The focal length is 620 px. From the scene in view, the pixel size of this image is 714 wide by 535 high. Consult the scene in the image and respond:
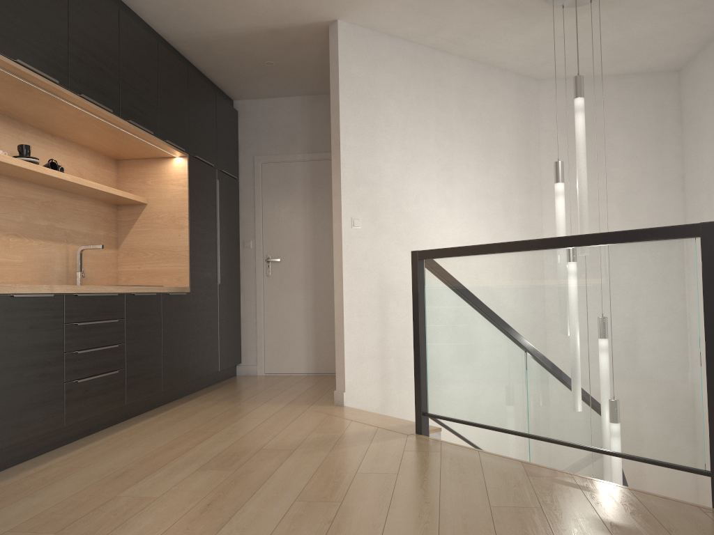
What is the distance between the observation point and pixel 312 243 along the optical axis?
5945 millimetres

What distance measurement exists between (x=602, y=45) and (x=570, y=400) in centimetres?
342

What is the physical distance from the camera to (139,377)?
13.1 feet

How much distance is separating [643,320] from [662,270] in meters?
0.20

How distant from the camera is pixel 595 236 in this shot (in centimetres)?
253

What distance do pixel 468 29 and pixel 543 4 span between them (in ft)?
1.91

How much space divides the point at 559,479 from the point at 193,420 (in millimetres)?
2290

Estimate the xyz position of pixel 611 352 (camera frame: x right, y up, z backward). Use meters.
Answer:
(1.02, -0.34, -2.49)

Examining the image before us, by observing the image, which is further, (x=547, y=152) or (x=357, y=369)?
(x=547, y=152)

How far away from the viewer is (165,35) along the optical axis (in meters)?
4.54

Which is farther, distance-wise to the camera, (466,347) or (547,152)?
(547,152)

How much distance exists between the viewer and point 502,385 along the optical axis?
116 inches

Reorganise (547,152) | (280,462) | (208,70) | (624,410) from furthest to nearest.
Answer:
(547,152) → (208,70) → (280,462) → (624,410)

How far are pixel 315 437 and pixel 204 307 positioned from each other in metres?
2.14

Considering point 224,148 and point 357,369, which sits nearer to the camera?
point 357,369

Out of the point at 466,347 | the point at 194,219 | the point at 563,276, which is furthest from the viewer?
the point at 194,219

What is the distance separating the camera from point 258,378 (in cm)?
573

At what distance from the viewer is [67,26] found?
3327 mm

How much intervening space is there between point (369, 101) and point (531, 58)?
162 centimetres

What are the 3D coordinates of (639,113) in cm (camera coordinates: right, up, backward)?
(254, 138, -556)

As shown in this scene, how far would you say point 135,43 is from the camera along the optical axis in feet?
13.3

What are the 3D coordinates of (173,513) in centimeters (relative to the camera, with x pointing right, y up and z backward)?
(-66, -88, -222)

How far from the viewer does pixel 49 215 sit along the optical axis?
4072 mm
